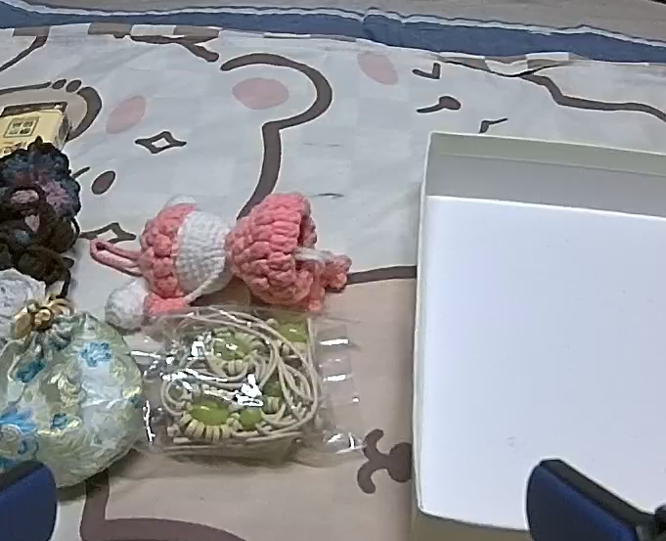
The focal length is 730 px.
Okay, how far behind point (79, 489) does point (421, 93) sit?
roughly 0.254 meters
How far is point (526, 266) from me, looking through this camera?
roughly 0.432 meters
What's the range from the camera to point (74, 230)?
roughly 0.408 meters
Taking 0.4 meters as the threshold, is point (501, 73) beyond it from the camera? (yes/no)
yes
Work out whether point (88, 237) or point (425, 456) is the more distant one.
point (88, 237)
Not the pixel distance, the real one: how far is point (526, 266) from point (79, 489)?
roughly 0.282 meters
